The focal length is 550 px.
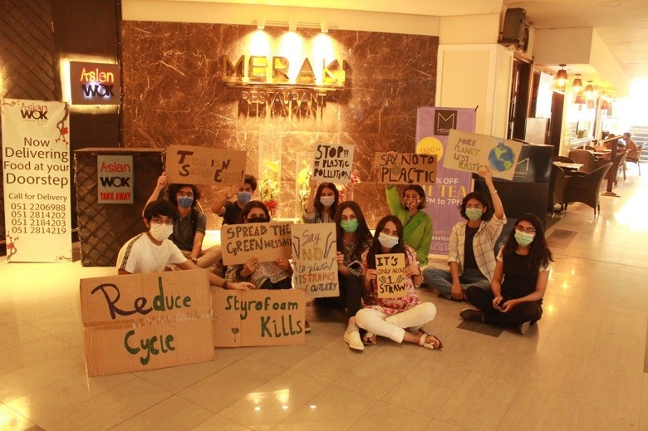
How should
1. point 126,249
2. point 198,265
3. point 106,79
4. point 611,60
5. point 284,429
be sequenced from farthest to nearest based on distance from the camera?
point 611,60 → point 106,79 → point 198,265 → point 126,249 → point 284,429

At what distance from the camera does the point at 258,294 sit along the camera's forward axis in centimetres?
372

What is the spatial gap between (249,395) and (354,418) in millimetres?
628

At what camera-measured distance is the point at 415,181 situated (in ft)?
16.6

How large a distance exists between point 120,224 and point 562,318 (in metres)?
4.26

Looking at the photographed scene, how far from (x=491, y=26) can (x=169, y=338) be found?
19.3 feet

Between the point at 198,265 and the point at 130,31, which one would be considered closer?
the point at 198,265

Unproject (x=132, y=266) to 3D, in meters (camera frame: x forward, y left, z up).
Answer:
(3.49, 1.22, -0.33)

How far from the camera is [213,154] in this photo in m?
4.73

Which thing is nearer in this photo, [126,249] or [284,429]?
[284,429]

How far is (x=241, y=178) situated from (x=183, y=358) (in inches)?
74.7

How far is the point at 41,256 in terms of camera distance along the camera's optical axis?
5723 mm

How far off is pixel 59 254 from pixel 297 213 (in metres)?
3.04

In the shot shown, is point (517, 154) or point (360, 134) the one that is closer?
point (517, 154)

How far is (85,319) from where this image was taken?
3.21m

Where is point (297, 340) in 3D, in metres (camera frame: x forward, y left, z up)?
(3.82, 0.19, -0.87)

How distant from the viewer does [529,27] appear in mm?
9258

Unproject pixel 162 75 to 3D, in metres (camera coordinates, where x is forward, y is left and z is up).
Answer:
(7.05, 2.08, 1.80)

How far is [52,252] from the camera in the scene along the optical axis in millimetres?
5734

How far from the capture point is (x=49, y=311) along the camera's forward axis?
4.39 metres

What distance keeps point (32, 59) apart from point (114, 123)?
3.92 feet

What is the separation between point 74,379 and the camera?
3.27m

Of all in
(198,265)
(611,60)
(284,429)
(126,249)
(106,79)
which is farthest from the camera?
(611,60)
